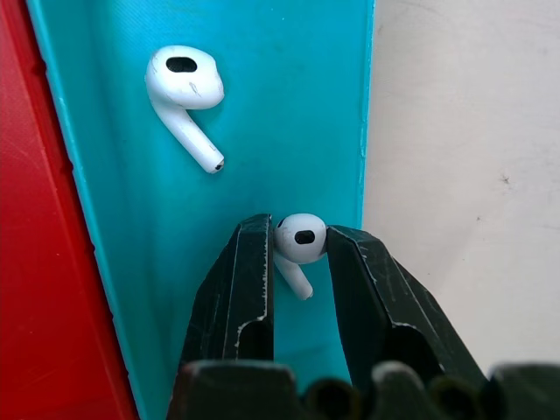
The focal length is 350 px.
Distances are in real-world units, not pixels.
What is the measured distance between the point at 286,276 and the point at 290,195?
0.99 inches

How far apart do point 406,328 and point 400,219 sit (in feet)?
0.214

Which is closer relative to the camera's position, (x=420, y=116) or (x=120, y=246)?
(x=120, y=246)

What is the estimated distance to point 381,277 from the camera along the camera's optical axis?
69 mm

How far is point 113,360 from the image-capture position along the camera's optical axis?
0.306 feet

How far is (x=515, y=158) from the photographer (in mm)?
126

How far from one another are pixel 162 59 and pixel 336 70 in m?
0.047

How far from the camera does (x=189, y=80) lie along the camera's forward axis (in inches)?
3.18

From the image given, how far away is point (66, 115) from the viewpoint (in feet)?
0.216

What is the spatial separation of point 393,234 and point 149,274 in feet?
0.268

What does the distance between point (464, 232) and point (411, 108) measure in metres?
0.057

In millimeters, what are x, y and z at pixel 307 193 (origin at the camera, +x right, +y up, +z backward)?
(10, 5, -108)

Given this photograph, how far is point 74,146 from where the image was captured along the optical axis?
68 millimetres

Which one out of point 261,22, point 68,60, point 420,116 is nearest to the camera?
point 68,60

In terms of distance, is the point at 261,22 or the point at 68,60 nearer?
the point at 68,60

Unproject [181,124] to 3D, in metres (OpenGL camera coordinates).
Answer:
(-0.023, 0.021, -0.086)

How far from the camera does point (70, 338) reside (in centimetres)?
8.9

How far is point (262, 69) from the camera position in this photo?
3.59 inches

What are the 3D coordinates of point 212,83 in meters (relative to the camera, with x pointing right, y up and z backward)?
(-0.015, 0.030, -0.083)

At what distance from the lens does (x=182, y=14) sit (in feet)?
0.268

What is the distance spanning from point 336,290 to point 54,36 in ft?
0.273

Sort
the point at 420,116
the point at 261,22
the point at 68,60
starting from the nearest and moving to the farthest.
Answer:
the point at 68,60
the point at 261,22
the point at 420,116

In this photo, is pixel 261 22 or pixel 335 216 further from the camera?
pixel 335 216
